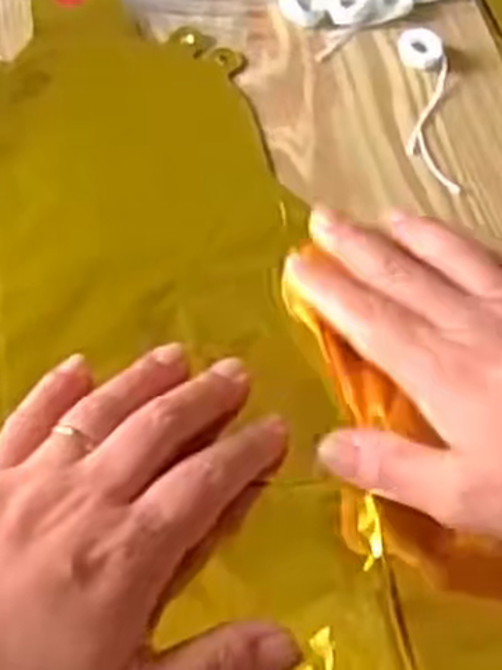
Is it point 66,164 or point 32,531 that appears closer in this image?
point 32,531

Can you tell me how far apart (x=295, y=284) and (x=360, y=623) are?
0.13 m

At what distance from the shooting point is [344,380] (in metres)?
0.40

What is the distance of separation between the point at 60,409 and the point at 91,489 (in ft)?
0.14

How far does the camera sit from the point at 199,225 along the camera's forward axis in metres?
0.43

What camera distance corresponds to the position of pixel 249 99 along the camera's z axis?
470 millimetres

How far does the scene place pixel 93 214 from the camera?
0.43 m

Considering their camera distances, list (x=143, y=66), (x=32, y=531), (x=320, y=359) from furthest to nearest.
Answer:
(x=143, y=66), (x=320, y=359), (x=32, y=531)

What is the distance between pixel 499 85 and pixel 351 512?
0.23 m

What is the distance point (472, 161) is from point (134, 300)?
162 mm

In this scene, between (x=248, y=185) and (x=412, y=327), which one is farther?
(x=248, y=185)

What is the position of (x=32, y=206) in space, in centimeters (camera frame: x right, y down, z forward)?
(-8.9, -5.3, 43.0)

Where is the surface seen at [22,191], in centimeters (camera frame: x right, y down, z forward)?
(-9.4, -5.9, 43.3)

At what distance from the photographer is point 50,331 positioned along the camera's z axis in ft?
1.32

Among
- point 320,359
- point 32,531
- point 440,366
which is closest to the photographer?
point 32,531

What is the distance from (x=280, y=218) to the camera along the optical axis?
436mm

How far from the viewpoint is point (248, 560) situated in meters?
0.36

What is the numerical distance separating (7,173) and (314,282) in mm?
140

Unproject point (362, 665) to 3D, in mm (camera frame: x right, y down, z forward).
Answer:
(35, 103, 345)

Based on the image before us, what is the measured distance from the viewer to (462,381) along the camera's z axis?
0.35 metres

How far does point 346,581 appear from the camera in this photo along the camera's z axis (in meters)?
0.36

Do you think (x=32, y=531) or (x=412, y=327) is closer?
(x=32, y=531)

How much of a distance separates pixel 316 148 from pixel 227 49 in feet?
0.23
